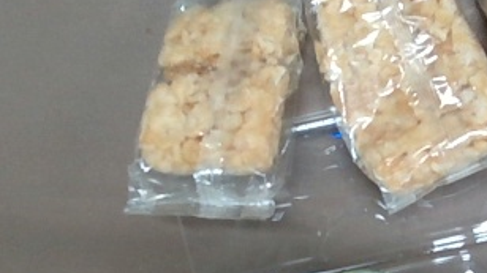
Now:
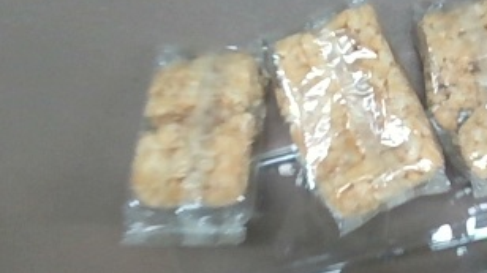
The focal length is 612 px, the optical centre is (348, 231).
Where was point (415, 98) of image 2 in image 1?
[483, 54]
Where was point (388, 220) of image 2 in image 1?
[442, 202]
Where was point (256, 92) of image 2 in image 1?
[291, 44]
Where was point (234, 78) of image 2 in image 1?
[267, 24]
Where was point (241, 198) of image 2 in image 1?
[270, 162]
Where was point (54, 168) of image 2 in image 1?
[46, 130]
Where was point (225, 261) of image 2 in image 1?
[242, 247]
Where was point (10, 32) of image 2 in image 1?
out of view
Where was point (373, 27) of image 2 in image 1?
out of view
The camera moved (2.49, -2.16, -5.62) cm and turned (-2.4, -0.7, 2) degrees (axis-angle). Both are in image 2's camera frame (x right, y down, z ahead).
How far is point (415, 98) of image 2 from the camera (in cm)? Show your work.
Same point in image 1: (483, 54)
Lens distortion: small
Without the rotation = (483, 54) rotated by (2.4, 0.7, -2) degrees = (486, 20)
Shift in y = 20 - 98 = -78 px
Pixels from centre = 20 - 231 = -211 px
Depth = (focal length * move down - pixels from centre * move ahead) / shift = (612 * (-2.16) - (-211) * (-5.62)) / (-78) = (-1321.92 - 1185.82) / (-78) = -2507.74 / (-78) = 32.2 cm
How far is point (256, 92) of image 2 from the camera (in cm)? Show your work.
Same point in image 1: (291, 44)
Lens distortion: small
Without the rotation = (291, 44) rotated by (2.4, 0.7, -2) degrees = (291, 18)
Shift in y = 18 - 92 = -74 px
Pixels from centre = 18 - 231 = -213 px
Depth = (focal length * move down - pixels from centre * move ahead) / shift = (612 * (-2.16) - (-213) * (-5.62)) / (-74) = (-1321.92 - 1197.06) / (-74) = -2518.98 / (-74) = 34.0 cm
